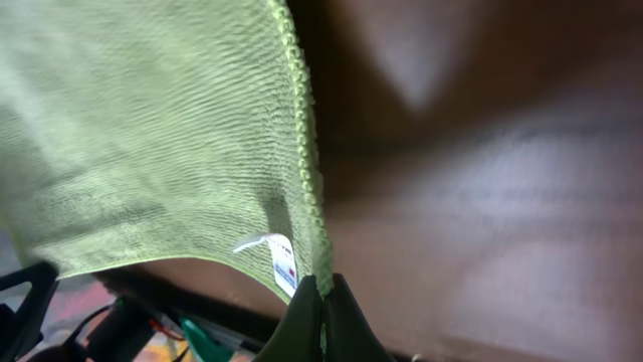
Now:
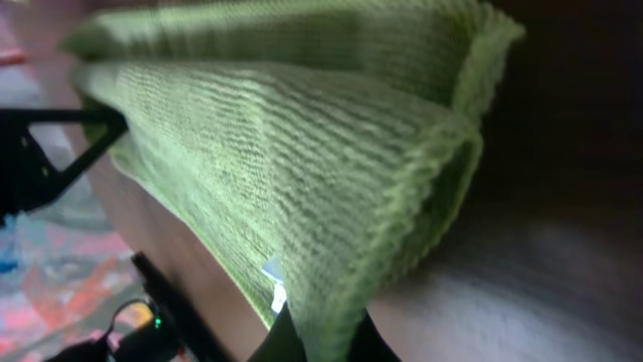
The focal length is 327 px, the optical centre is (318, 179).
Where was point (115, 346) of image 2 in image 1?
[84, 343]
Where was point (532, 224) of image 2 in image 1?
moved
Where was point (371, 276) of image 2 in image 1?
moved
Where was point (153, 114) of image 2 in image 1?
out of view
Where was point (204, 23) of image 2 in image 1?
out of view
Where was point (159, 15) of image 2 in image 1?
out of view
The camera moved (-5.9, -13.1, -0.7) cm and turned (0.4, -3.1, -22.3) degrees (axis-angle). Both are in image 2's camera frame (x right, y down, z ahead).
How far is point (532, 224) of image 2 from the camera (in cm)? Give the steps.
Match in image 1: it moved, so can't triangulate
Estimated depth: about 6.3 cm
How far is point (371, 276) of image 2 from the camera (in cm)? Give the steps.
Match in image 1: it moved, so can't triangulate
Estimated depth: about 6.7 cm
